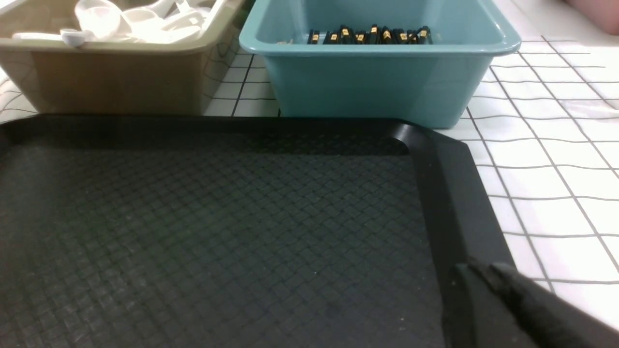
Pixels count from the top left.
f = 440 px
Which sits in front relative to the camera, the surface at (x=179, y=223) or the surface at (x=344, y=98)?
the surface at (x=179, y=223)

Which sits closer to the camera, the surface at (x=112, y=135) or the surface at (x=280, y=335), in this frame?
the surface at (x=280, y=335)

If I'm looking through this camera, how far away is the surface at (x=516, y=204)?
352 millimeters

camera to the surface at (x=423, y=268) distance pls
284 millimeters

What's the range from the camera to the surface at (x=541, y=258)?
309 millimeters

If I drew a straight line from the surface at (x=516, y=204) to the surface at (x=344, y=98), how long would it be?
171 millimeters

